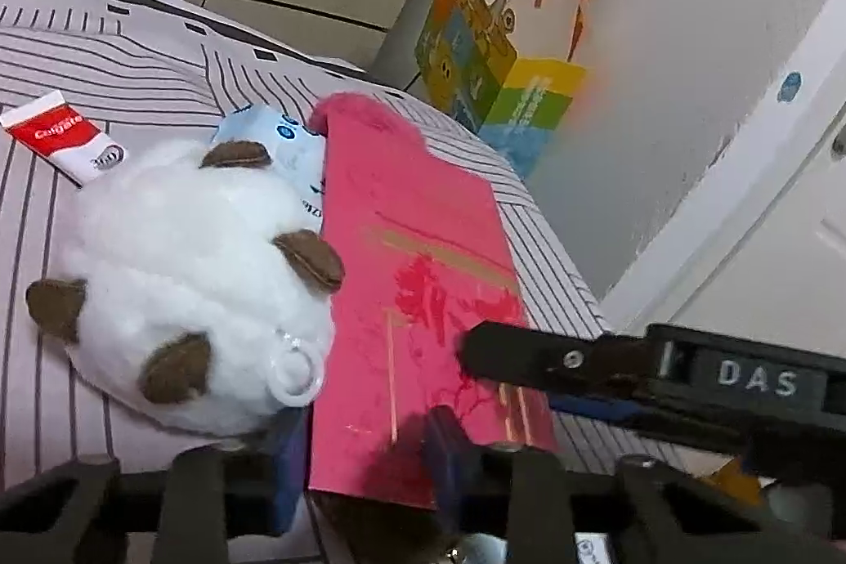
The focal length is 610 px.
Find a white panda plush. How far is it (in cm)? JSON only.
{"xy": [190, 287], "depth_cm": 13.3}
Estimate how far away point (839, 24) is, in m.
0.433
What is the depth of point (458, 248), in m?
0.238
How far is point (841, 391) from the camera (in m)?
0.113
